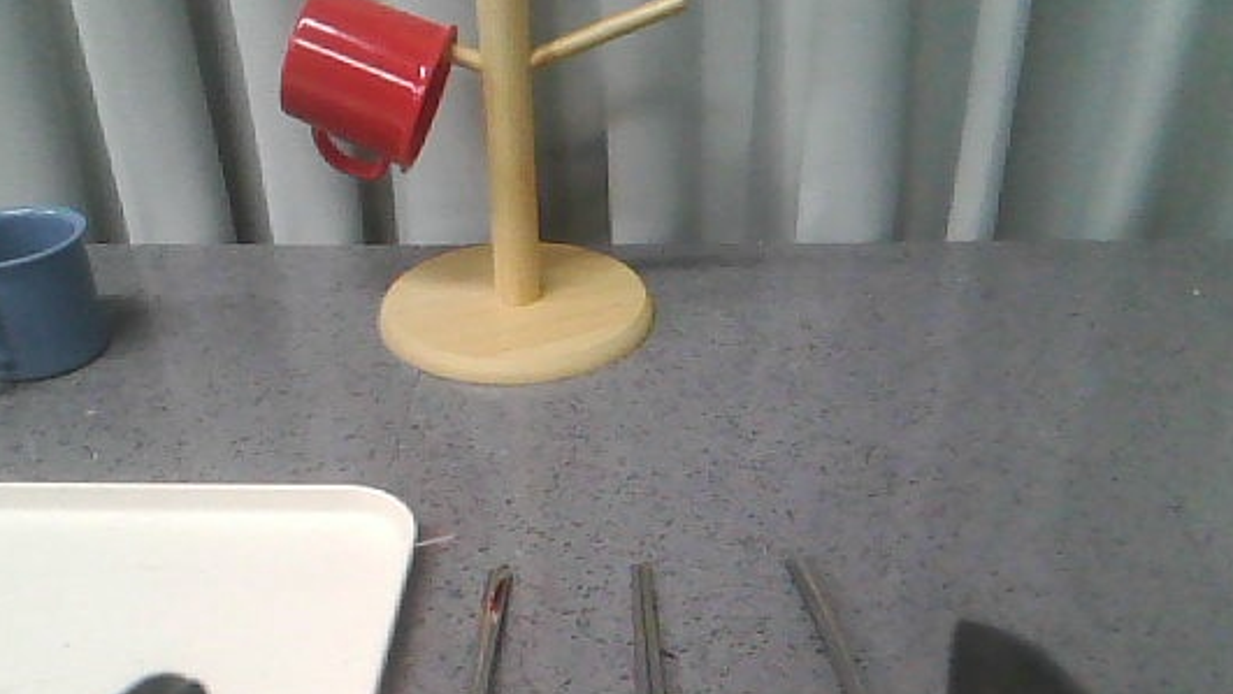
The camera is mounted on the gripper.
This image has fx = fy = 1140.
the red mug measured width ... 3 in
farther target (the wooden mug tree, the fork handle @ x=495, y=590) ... the wooden mug tree
